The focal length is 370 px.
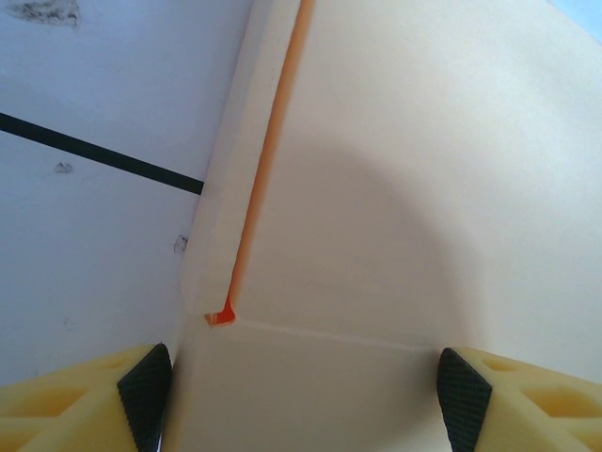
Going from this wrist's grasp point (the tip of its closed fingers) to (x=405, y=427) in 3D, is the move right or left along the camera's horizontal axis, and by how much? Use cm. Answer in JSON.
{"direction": "right", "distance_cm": 2.7}

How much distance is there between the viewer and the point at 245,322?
0.272 ft

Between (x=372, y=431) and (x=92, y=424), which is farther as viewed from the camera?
(x=372, y=431)

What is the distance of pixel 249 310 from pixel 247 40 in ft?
0.246

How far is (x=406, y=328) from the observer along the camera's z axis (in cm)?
10.0

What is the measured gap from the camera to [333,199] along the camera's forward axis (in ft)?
0.314

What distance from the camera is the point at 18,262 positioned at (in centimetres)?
8.9

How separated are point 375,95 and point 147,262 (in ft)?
0.256

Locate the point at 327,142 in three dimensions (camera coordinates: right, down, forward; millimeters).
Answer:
(7, -22, 96)

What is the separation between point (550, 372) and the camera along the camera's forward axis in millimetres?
74

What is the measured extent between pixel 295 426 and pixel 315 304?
0.092 ft

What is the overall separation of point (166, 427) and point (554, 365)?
129 millimetres

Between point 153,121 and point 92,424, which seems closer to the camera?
point 92,424

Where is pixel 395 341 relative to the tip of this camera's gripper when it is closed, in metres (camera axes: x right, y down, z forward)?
(0.024, -0.004, 0.004)

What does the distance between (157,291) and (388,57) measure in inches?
3.65

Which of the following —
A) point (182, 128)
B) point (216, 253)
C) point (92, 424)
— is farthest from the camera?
point (182, 128)

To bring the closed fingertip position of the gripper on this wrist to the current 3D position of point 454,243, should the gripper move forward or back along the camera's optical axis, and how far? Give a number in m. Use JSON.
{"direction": "forward", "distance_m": 0.018}

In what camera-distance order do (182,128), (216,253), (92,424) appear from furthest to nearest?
1. (182,128)
2. (216,253)
3. (92,424)

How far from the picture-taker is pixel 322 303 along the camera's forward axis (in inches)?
3.57

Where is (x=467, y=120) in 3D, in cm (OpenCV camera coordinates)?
(5.3, -3.4, 11.7)

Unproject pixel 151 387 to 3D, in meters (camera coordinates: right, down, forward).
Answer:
(-0.033, 0.036, 0.083)

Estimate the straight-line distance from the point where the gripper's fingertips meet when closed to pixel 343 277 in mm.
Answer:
24

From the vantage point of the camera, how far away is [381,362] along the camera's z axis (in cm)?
9.5

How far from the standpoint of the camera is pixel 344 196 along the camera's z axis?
9.7 centimetres

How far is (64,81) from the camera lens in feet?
0.304

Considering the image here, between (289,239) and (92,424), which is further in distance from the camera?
(289,239)

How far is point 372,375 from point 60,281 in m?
0.082
